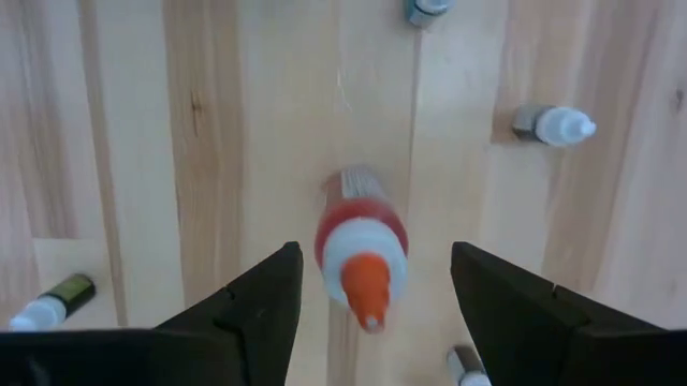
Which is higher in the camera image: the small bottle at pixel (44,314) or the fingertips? The fingertips.
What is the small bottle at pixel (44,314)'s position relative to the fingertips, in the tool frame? 16.9 cm left, 6.8 cm down and 5.2 cm forward.
